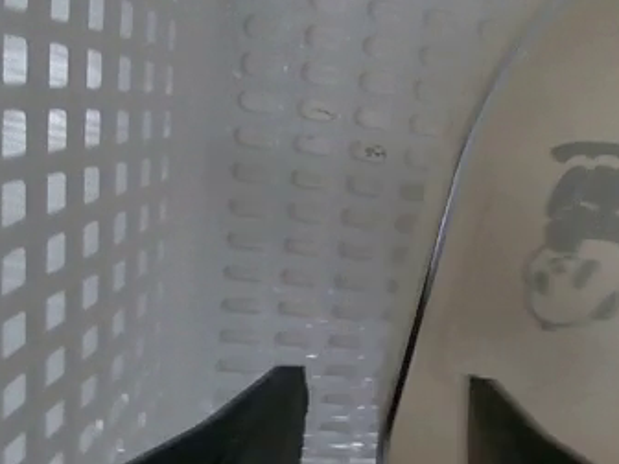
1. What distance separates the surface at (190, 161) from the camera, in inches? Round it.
Estimated at 8 in.
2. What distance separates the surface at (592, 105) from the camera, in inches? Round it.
Estimated at 8 in.
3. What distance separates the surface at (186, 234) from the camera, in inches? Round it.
Estimated at 8 in.
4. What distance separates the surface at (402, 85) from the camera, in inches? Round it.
Estimated at 8 in.
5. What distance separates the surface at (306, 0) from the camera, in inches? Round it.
Estimated at 8 in.
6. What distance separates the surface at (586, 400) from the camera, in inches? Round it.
Estimated at 9 in.
